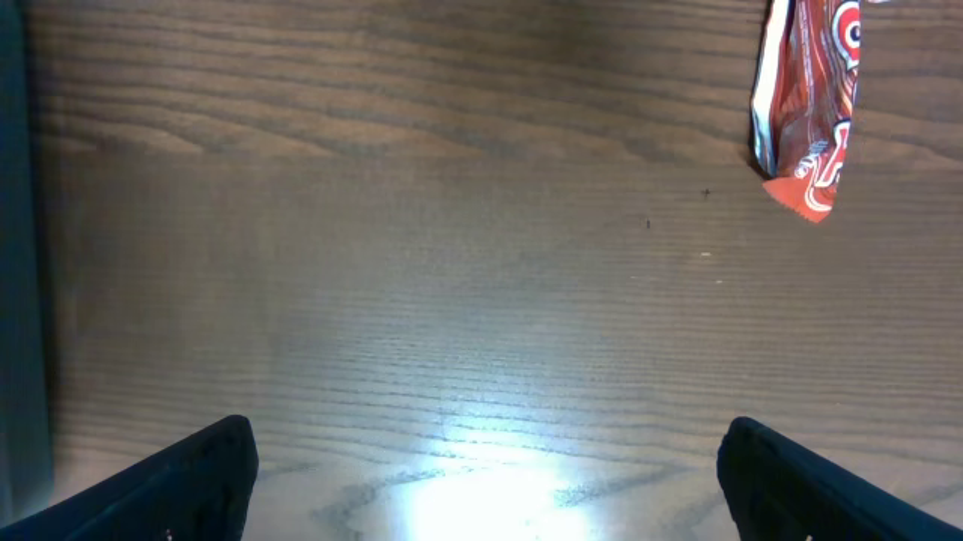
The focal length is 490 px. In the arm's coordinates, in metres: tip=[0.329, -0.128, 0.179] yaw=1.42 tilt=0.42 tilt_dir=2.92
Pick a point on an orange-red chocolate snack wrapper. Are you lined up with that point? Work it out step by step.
Orange-red chocolate snack wrapper: at (804, 95)
Going straight down, the gripper lands at: (473, 319)
Gap right in the image ≈ 0.185 m
Gap up in the image ≈ 0.127 m
Image right, in the arm's axes = (cos(yaw), sin(yaw)) = (cos(1.42), sin(1.42)) = (0.150, 0.989)
Image up, in the arm's axes = (-sin(yaw), cos(yaw)) = (-0.989, 0.150)
Move = gap right × image right + gap up × image up = 0.185 × (0.150, 0.989) + 0.127 × (-0.989, 0.150) = (-0.098, 0.202) m
New position = tip + move = (0.329, -0.128) + (-0.098, 0.202) = (0.231, 0.074) m
Length of the move = √((-0.098)² + 0.202²) = 0.225 m
Lined up (within 0.02 m)? 0.225 ≥ 0.02, so no
